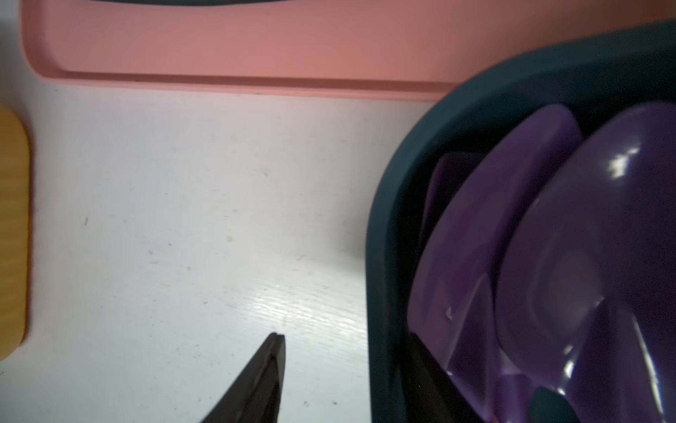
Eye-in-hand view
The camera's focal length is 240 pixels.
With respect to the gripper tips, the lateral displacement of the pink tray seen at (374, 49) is 1.7 centimeters right.
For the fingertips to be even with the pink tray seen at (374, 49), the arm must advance 8.5 centimeters.
